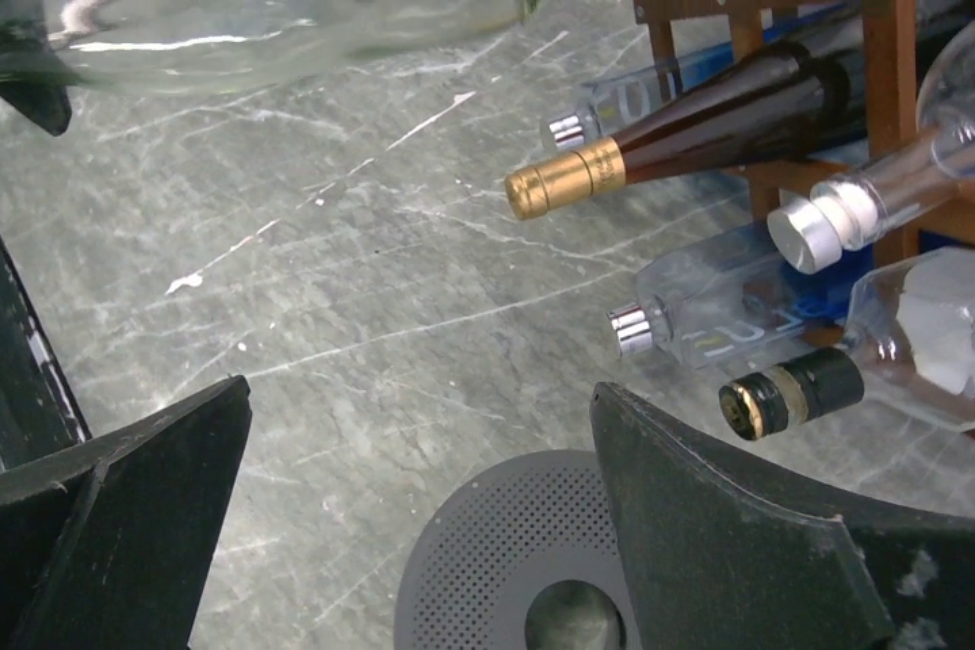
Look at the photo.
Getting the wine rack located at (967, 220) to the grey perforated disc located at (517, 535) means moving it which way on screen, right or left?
Left
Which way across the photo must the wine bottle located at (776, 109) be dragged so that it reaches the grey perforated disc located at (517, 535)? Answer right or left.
Left
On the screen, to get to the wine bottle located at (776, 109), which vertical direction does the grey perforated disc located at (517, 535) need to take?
Up
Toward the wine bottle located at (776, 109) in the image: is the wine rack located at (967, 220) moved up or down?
Up
